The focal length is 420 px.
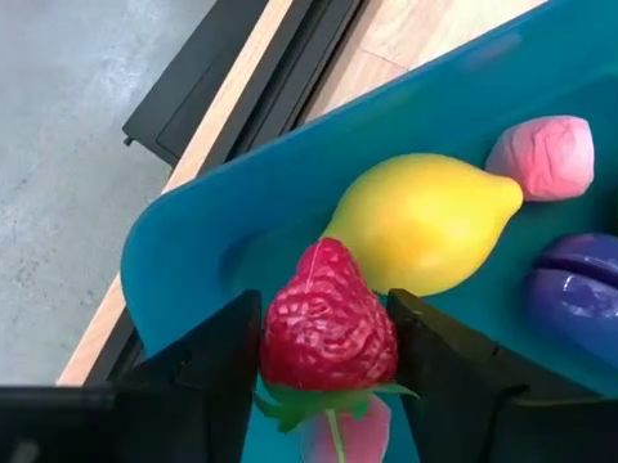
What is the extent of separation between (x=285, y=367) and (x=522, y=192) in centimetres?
9.5

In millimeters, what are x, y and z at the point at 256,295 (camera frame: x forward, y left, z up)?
(100, 13, -15)

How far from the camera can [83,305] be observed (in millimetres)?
999

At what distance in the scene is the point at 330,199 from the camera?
0.14 metres

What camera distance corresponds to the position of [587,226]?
14.3 cm

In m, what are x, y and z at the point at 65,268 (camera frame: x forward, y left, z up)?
(1.014, 0.616, -0.093)

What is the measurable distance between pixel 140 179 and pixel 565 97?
101.4 cm

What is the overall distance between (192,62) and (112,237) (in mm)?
623

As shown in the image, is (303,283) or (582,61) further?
(582,61)

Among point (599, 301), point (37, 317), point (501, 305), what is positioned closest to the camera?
point (599, 301)

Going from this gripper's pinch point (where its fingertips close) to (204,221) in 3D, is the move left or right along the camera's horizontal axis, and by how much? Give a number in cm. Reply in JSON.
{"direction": "left", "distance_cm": 3.3}

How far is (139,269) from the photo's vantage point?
0.304 ft

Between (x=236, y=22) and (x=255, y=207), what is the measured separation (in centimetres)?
50.0

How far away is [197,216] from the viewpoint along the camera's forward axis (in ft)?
0.35

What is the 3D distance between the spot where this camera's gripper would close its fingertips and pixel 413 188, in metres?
0.04

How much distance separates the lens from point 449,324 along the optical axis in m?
0.08

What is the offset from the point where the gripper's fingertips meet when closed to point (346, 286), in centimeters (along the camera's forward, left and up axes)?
(-1.3, -0.4, 0.8)

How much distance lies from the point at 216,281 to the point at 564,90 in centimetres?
13.4

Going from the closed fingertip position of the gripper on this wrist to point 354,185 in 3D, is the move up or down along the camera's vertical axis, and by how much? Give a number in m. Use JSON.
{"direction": "up", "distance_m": 0.033}

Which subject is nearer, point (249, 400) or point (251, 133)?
point (249, 400)

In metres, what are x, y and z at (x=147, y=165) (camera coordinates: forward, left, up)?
(1.023, 0.405, 0.165)

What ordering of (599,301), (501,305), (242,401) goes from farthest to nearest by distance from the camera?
1. (501,305)
2. (599,301)
3. (242,401)

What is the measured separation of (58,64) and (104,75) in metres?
0.14

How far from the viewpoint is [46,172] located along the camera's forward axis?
41.26 inches

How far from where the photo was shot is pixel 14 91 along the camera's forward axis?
1.08 metres

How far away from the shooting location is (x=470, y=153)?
0.481 feet

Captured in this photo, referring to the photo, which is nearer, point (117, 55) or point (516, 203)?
point (516, 203)
